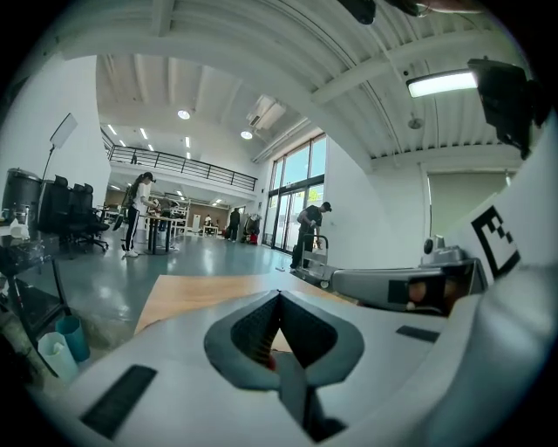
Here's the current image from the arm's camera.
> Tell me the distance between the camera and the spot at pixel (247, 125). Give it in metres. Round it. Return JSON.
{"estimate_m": 5.4}
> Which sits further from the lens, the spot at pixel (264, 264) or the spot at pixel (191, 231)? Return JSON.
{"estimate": "spot at pixel (191, 231)"}
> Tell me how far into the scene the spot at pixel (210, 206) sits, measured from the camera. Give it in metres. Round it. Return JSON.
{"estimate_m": 7.5}
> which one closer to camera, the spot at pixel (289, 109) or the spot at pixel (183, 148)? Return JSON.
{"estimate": "spot at pixel (289, 109)"}
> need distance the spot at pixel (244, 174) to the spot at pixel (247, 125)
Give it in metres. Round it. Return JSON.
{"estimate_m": 2.5}
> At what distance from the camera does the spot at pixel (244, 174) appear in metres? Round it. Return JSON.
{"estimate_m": 6.9}
